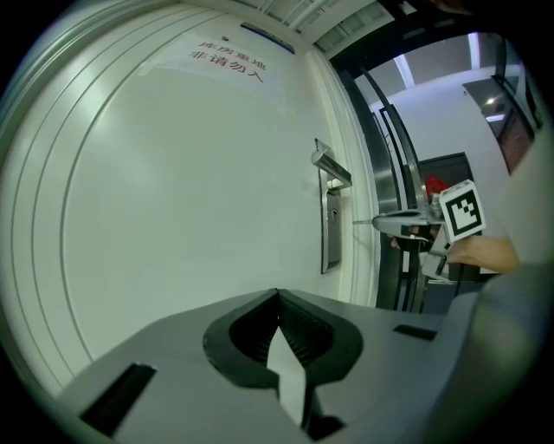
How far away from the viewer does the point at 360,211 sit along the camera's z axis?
33.0cm

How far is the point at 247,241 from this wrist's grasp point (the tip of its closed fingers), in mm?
95

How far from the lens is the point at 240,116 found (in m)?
0.19

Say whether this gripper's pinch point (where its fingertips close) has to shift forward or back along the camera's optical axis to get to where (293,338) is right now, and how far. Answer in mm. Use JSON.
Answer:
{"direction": "back", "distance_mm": 33}

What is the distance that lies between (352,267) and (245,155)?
1.151 feet

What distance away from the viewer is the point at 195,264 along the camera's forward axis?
14.2cm

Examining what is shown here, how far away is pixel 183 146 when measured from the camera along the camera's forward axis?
0.464 feet

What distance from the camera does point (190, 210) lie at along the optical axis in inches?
5.72

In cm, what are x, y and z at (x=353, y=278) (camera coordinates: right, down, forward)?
(19.9, 15.1, 30.4)

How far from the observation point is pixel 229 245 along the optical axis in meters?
0.17

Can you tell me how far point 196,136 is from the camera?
151 mm

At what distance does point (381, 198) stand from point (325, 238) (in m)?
0.44

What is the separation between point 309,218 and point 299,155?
0.14 meters

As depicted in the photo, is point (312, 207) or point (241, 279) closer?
point (241, 279)

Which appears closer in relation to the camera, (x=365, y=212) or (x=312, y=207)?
(x=312, y=207)

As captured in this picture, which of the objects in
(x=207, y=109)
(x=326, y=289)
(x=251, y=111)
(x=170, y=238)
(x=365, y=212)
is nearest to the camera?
(x=170, y=238)

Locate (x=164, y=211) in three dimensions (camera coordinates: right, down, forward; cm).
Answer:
(-13.7, -1.3, 12.7)

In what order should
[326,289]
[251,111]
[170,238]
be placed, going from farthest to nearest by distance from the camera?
[326,289]
[251,111]
[170,238]

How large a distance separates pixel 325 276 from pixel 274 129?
1.098 feet

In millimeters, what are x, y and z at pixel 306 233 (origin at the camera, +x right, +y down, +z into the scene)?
(56, 23, 255)

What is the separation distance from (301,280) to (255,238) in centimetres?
12.5

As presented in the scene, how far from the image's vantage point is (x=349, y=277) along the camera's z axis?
0.30m

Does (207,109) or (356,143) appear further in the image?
(356,143)

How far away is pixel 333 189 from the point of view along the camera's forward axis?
29.3cm

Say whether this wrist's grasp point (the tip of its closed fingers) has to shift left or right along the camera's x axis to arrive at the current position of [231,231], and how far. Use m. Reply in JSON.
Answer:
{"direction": "left", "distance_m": 0.073}

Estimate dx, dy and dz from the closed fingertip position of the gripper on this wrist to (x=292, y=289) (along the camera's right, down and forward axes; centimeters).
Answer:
(1.6, 6.9, 11.1)

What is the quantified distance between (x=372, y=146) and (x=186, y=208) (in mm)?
794
